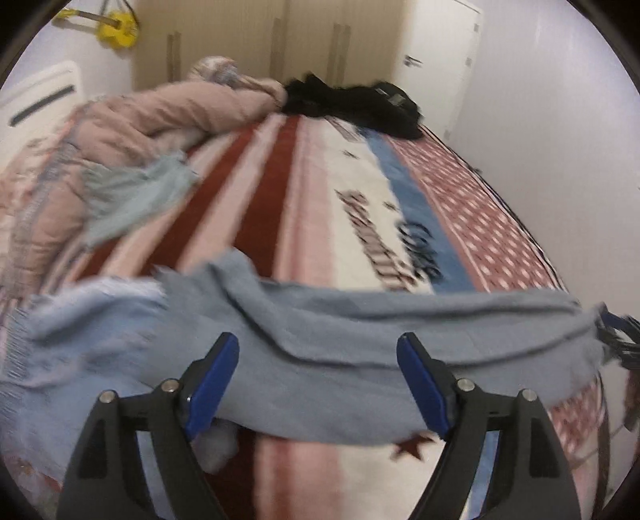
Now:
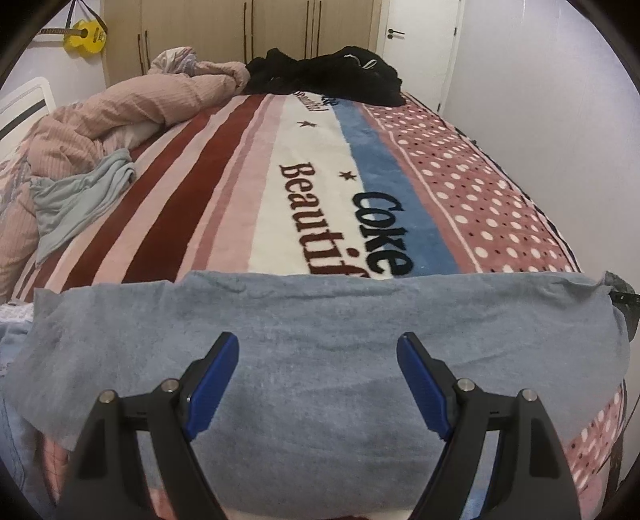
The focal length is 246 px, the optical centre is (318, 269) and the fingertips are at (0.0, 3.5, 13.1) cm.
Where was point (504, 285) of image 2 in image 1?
[502, 297]
